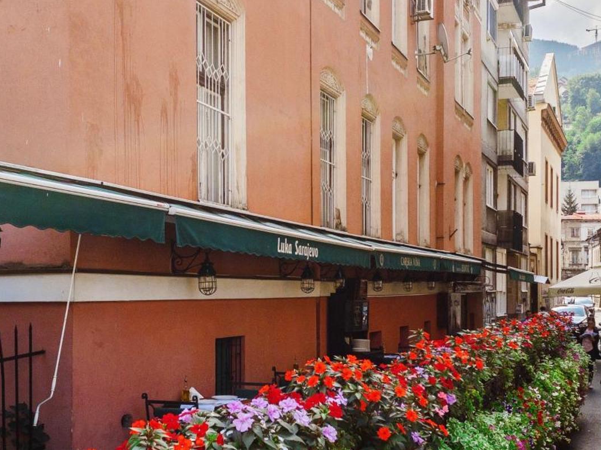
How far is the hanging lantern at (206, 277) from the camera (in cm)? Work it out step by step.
Edges: (206, 259), (206, 296)
Actual size ≈ 37.4 cm
Size in pixels = 296 - 259 = 37 px
Focal length ≈ 830 px
Distance = focal length * actual size / size in pixels = 830 * 37.4 / 37 = 839.0 cm
